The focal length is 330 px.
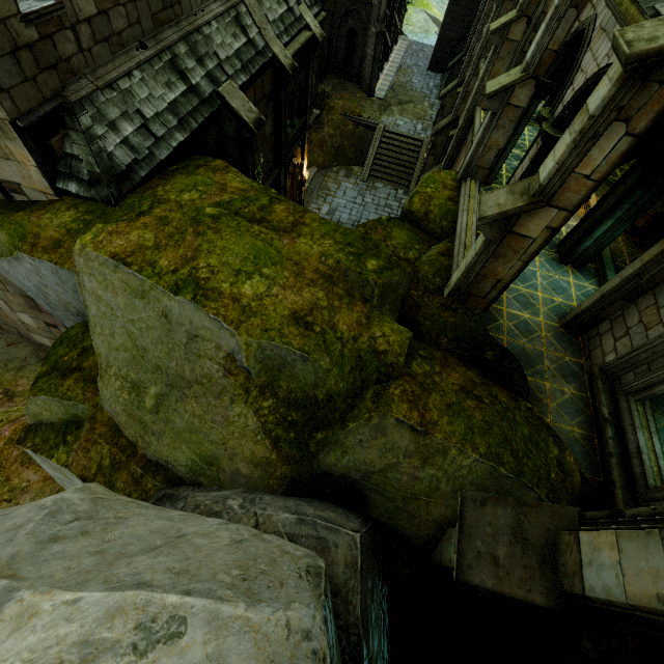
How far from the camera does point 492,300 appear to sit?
8.30 meters

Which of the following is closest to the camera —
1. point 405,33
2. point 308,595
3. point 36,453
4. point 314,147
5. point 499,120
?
point 308,595

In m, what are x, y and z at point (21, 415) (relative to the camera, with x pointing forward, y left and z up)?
(10.05, 9.40, -2.53)

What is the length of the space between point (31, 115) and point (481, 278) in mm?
9834

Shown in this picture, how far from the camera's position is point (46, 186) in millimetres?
7227

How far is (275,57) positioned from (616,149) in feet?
40.1

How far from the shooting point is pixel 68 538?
8.45 feet

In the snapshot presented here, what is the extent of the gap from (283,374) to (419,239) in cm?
817

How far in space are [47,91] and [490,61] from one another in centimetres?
1571

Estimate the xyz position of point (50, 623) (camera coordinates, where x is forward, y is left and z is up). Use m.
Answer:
(1.75, 1.48, -1.53)

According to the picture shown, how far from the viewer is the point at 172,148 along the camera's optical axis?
336 inches

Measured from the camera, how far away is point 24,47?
591 cm

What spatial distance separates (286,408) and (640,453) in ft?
23.3

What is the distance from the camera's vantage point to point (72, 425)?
20.6 feet

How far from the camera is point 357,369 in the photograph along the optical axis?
491 centimetres

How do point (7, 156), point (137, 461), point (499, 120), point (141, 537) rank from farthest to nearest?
point (499, 120) > point (7, 156) > point (137, 461) > point (141, 537)

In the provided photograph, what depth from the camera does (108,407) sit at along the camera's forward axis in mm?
5949

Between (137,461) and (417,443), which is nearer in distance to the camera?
(417,443)

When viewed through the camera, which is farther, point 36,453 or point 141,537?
point 36,453

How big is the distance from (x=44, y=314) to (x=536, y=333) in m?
16.8

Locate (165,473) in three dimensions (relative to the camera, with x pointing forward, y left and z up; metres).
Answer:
(5.58, 2.80, -2.38)

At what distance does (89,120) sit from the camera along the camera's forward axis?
7020 millimetres

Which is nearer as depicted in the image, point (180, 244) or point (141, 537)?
point (141, 537)
